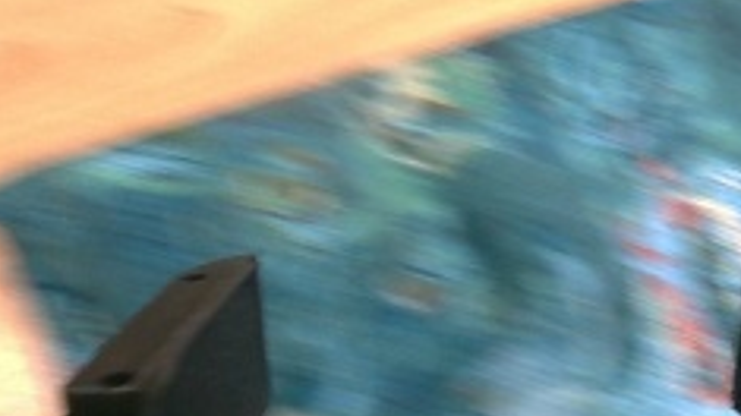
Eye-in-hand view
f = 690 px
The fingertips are 3.1 cm off the tabletop.
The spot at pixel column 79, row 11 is 0.0 cm above the tabletop.
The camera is 12.9 cm above the tabletop.
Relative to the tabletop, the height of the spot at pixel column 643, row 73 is 1.7 cm.
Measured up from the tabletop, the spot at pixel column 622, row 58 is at 1.7 cm.
